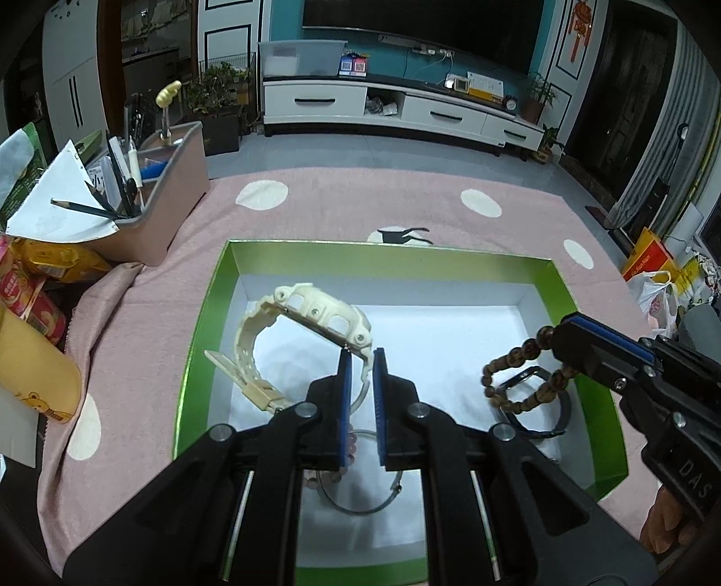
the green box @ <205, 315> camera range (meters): 0.14
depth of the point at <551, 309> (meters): 0.21
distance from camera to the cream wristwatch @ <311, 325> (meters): 0.11
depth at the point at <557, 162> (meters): 2.10
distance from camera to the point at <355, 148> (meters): 1.46
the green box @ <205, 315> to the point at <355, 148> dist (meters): 1.55
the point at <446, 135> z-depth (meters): 1.62
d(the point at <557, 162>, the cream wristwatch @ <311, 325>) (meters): 3.12
